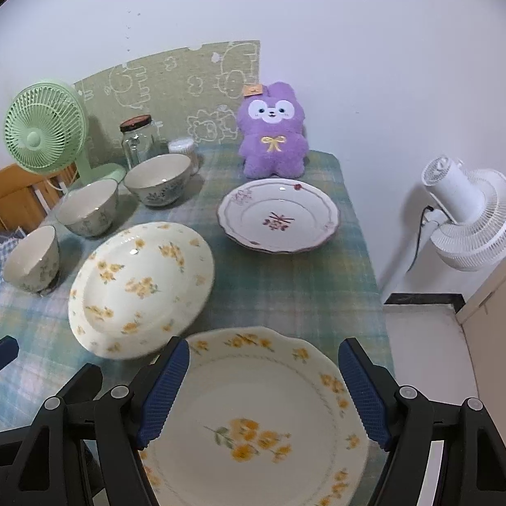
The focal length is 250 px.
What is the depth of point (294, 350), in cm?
22.6
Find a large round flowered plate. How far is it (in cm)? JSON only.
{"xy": [263, 439], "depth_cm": 19.6}
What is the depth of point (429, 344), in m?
0.96
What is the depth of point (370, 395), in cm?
7.6
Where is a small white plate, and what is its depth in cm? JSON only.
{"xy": [277, 216], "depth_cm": 38.6}
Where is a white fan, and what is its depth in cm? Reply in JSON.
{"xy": [474, 227], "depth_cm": 41.2}
